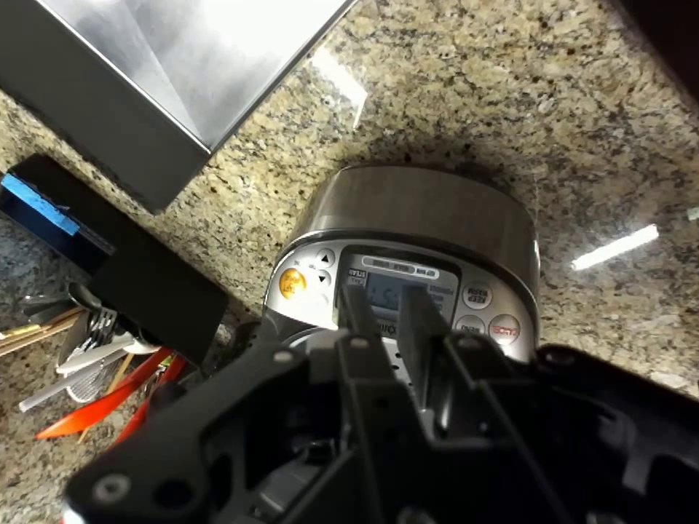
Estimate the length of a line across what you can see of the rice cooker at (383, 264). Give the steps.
Real size ~ 18.8 cm
Endpoints: (291, 238), (537, 308)
Apparent size = sqrt((537 - 291)**2 + (308 - 238)**2) = 256 px
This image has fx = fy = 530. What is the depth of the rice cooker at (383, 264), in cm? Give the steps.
Distance = focal length * real size / apparent size = 530 * 18.8 / 256 = 38.9 cm
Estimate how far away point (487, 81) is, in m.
0.43
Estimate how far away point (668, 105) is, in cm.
40.5
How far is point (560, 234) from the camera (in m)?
0.50
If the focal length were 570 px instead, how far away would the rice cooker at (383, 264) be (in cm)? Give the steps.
Distance = focal length * real size / apparent size = 570 * 18.8 / 256 = 41.9 cm
